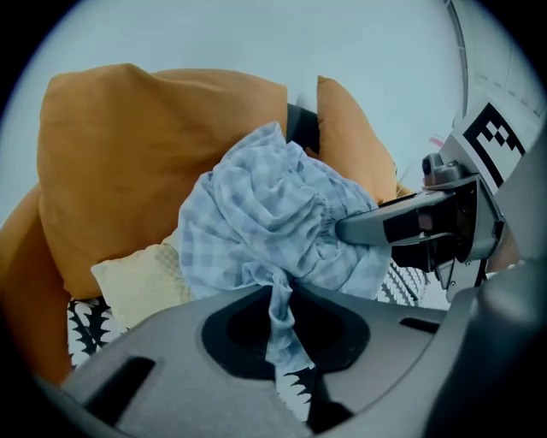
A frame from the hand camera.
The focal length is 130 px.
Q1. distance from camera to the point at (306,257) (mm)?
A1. 112 mm

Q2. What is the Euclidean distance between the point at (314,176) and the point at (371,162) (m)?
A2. 0.254 m

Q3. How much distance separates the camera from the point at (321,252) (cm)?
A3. 11.6 cm

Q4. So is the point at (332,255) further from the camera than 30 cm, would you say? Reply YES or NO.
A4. NO

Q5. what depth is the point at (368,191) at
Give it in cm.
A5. 25.2 cm

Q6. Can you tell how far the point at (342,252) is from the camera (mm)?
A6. 118 mm

